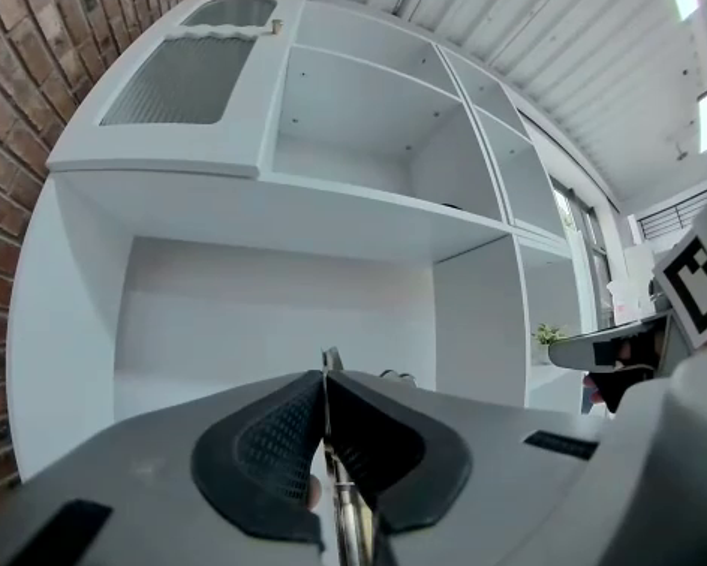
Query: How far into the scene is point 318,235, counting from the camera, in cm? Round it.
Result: Depth: 37 cm.
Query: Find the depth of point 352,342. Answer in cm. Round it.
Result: I'd estimate 56 cm.
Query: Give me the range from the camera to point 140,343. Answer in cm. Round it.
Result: Roughly 37 cm.
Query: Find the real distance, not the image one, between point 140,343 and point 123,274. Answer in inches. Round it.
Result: Around 7 in.
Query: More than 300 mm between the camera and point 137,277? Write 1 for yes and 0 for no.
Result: 1
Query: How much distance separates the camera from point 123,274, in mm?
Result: Maybe 304 mm.
